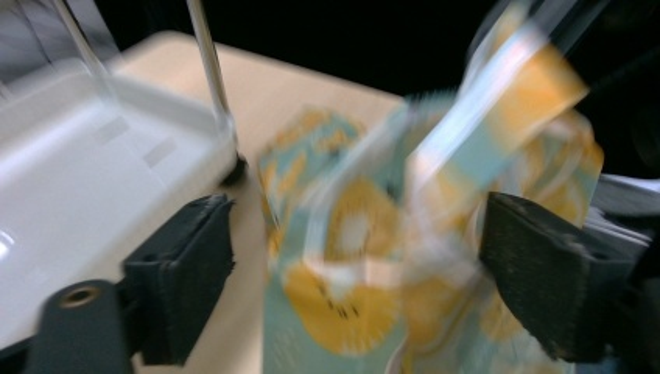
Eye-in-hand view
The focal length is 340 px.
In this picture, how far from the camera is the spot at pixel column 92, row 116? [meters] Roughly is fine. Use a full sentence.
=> In camera coordinates, the spot at pixel column 92, row 116 has a depth of 0.34 meters.
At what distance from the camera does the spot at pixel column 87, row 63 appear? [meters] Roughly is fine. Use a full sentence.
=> Measured from the camera, the spot at pixel column 87, row 63 is 0.33 meters away.
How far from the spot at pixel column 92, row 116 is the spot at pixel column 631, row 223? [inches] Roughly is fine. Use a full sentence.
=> distance from the spot at pixel column 631, row 223 to the spot at pixel column 92, row 116 is roughly 61 inches
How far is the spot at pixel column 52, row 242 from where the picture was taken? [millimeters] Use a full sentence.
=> In this image, the depth of the spot at pixel column 52, row 242 is roughly 247 millimeters.
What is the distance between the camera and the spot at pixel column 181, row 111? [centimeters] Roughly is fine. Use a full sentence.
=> The estimated depth of the spot at pixel column 181, row 111 from the camera is 31 centimeters.
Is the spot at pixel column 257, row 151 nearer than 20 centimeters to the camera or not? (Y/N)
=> N.
